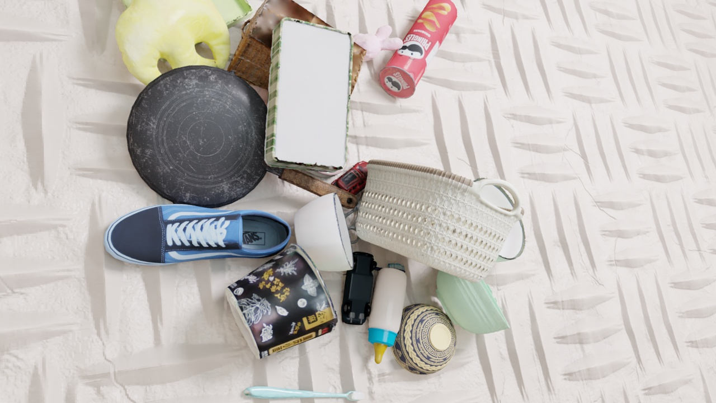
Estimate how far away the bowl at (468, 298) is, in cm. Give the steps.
Edge pixels: (438, 272), (508, 327)
Physical span parallel to the image plane ~ 14.8 cm
Span in the image = sqrt((508 - 438)**2 + (327 - 272)**2) = 89 px
Focal length ~ 510 px
Depth = focal length * physical span / span in the image = 510 * 14.8 / 89 = 84.8 cm
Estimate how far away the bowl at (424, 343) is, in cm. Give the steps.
Edge pixels: (424, 303), (424, 374)
Physical span parallel to the image plane ~ 11.3 cm
Span in the image = 374 - 303 = 71 px
Depth = focal length * physical span / span in the image = 510 * 11.3 / 71 = 81.2 cm
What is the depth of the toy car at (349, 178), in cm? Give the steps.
Edge pixels: (336, 186), (367, 162)
Physical span parallel to the image plane ~ 6.5 cm
Span in the image = sqrt((367 - 336)**2 + (186 - 162)**2) = 39 px
Depth = focal length * physical span / span in the image = 510 * 6.5 / 39 = 85.0 cm
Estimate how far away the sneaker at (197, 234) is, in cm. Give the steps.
Edge pixels: (104, 234), (290, 234)
Physical span parallel to the image plane ~ 25.0 cm
Span in the image = 290 - 104 = 186 px
Depth = focal length * physical span / span in the image = 510 * 25.0 / 186 = 68.5 cm
